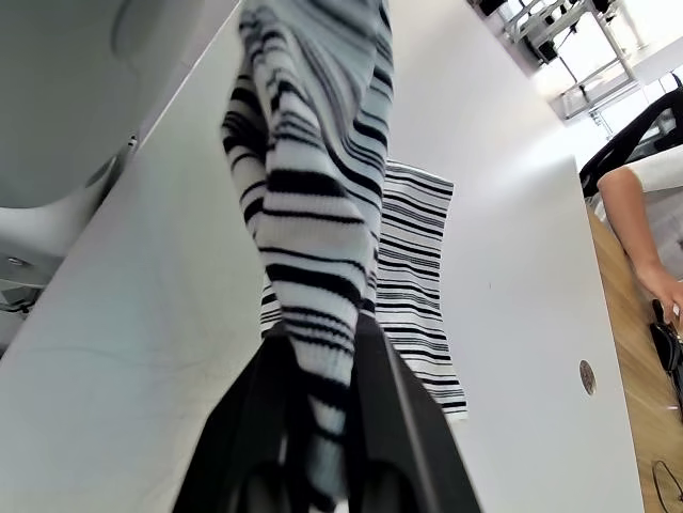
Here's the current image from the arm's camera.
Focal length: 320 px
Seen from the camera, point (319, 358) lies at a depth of 2.5 in.
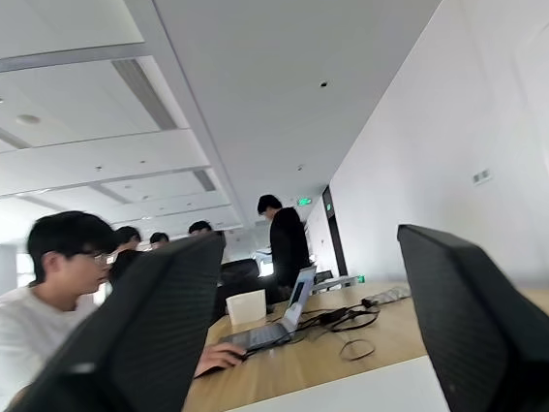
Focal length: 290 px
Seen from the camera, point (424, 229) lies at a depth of 3.2 in.
